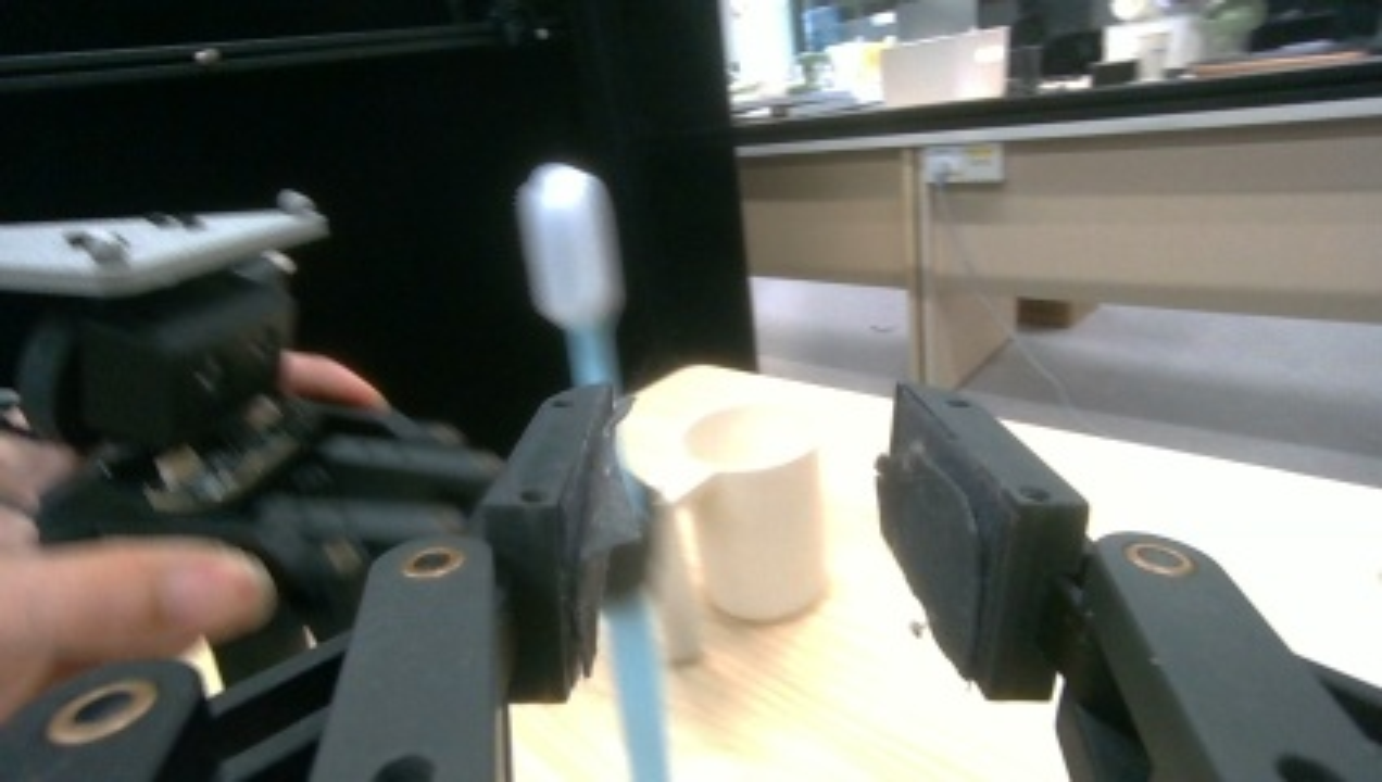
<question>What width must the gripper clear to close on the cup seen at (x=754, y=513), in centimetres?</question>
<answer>Around 6.2cm across.</answer>
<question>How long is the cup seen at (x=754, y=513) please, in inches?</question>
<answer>4.3in end to end.</answer>
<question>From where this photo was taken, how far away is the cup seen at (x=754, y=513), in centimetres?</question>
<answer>Close to 33.1cm.</answer>
